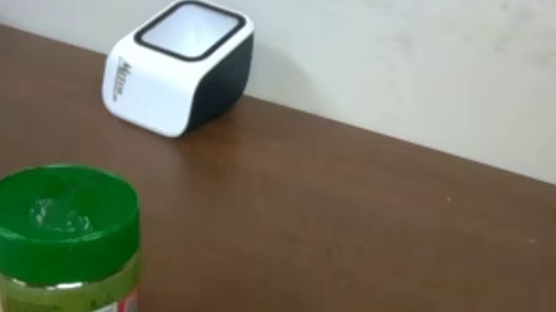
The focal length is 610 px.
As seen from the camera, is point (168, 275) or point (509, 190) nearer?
point (168, 275)

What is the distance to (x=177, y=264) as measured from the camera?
39.6cm

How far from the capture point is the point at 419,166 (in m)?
0.573

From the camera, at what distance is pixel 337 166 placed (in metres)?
0.548

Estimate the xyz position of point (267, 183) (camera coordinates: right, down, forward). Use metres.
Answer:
(-0.007, 0.023, 0.505)

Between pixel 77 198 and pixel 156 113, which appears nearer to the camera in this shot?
pixel 77 198

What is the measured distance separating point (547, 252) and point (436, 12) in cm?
24.4

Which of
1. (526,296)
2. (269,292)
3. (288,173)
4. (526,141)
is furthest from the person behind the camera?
(526,141)

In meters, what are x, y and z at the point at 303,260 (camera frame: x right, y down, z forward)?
(0.018, 0.072, 0.416)

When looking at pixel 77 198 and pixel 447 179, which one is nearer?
pixel 77 198

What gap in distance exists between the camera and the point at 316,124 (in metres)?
0.621

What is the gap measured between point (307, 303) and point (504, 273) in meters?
0.161

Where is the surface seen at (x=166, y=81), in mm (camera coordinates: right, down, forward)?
(-90, -60, 530)

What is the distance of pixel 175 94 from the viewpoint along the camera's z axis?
53.1 centimetres

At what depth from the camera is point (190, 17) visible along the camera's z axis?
0.585 m

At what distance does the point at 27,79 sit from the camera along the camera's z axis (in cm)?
60.5

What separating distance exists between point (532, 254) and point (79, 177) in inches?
13.52

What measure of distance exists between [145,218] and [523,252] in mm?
290

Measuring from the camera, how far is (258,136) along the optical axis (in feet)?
1.895

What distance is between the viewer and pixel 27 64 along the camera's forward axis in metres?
0.636

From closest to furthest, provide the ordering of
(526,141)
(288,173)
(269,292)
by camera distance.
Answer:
(269,292)
(288,173)
(526,141)

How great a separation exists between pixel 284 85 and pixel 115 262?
39.4cm

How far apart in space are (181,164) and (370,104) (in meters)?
0.214
